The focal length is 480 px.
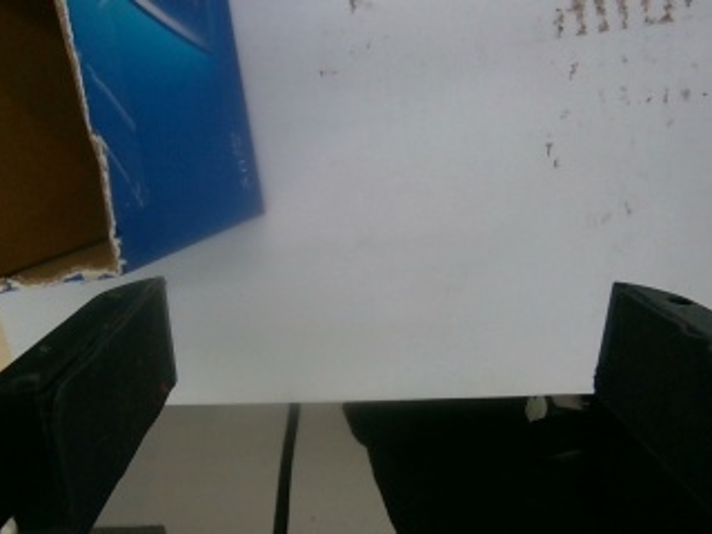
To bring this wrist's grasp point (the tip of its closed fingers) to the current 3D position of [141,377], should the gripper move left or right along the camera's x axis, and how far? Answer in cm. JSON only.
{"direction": "left", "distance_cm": 4.2}

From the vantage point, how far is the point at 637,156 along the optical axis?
289mm

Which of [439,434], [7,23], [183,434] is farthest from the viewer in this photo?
[183,434]

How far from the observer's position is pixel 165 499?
1201 millimetres

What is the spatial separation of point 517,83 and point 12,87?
0.272 meters

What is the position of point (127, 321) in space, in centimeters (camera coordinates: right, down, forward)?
(-3.7, 0.9, 7.7)

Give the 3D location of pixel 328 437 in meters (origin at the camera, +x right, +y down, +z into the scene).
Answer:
(-0.065, 0.390, 1.103)

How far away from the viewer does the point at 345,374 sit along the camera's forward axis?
1.131ft

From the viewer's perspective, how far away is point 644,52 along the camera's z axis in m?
0.275

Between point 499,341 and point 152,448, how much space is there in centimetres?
110.7

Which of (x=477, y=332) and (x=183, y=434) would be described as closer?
(x=477, y=332)

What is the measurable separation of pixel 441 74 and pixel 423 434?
26.3 cm

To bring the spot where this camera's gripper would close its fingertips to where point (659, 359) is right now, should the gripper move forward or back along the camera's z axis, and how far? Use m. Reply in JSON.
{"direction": "back", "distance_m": 0.035}

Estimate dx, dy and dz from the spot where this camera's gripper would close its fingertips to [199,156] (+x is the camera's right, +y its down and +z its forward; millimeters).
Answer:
(-79, -60, 114)

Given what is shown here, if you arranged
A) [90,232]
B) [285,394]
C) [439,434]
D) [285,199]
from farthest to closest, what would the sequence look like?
[439,434], [285,394], [285,199], [90,232]

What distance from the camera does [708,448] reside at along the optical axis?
6.9 cm

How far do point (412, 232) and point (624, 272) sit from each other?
0.133m

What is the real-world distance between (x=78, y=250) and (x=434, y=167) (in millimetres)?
215

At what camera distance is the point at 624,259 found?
304 mm

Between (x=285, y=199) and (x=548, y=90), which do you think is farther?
(x=285, y=199)

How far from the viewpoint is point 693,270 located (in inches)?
11.87

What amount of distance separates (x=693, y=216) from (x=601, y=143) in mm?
70

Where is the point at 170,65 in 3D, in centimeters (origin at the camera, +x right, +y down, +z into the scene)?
(-8.1, -8.7, 20.5)

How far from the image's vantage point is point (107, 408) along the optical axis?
0.232ft

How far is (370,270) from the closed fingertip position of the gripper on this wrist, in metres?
0.209

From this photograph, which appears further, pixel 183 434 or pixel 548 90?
pixel 183 434

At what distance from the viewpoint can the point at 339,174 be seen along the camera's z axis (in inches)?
12.18
